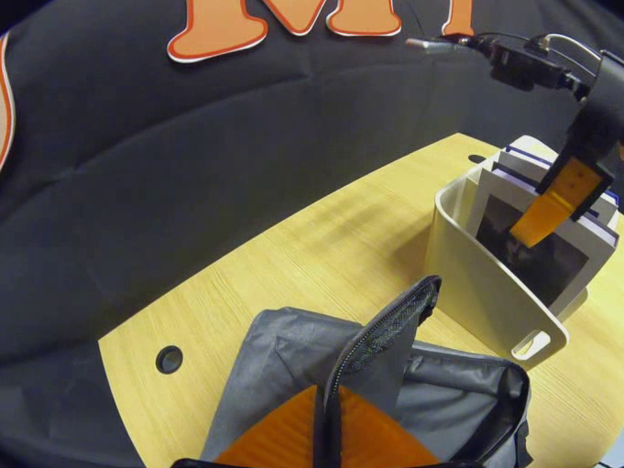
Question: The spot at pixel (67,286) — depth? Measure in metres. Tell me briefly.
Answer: Approximately 0.33 m.

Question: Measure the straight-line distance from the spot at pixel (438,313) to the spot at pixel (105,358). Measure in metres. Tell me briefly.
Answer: Around 0.62 m, point to point.

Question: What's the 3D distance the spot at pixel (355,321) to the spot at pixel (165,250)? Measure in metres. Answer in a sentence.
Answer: That's roughly 0.34 m.

